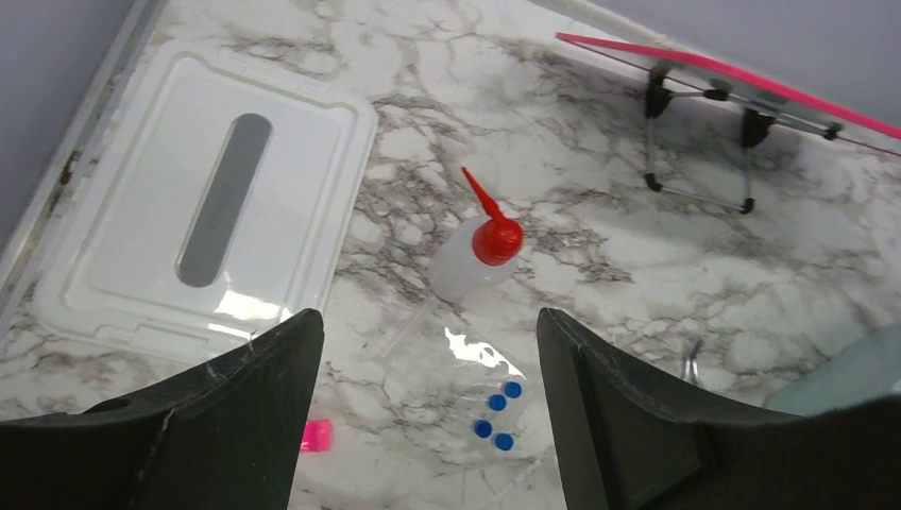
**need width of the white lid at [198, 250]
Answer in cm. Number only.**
21.4

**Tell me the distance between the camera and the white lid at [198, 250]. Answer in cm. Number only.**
39.1

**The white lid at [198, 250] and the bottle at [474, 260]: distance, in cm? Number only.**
23.7

